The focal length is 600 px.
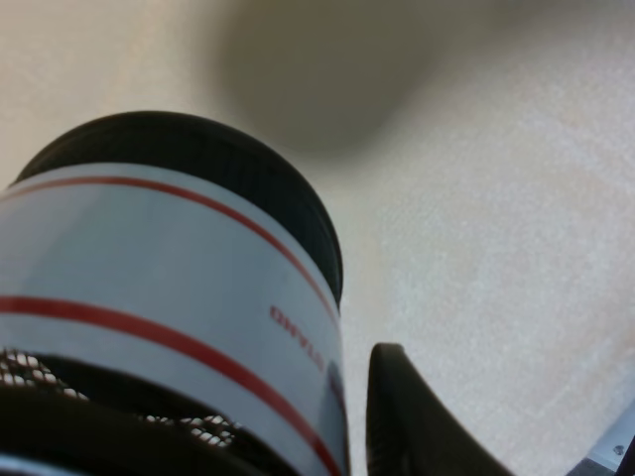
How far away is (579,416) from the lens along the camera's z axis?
30.6cm

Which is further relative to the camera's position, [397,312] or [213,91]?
[397,312]

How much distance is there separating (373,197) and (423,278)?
0.046 meters

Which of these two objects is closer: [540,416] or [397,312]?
[397,312]

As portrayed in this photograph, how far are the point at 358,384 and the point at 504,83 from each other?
15.4 centimetres

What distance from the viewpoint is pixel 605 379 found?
294mm

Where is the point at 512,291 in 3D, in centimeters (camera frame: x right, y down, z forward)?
(8.6, 2.5, 26.7)

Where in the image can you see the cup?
[170,258]

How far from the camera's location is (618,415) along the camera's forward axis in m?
0.307

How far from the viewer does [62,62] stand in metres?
0.213

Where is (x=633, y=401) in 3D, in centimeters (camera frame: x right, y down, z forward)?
(15.7, 8.3, 30.2)

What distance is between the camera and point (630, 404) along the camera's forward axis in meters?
0.303

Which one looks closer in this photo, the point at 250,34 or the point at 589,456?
the point at 250,34

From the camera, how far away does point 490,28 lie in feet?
0.689

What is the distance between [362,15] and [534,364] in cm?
18.1

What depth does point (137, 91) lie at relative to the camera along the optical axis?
0.717ft

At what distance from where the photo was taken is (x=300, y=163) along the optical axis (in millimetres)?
234

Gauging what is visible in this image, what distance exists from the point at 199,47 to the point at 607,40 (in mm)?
142
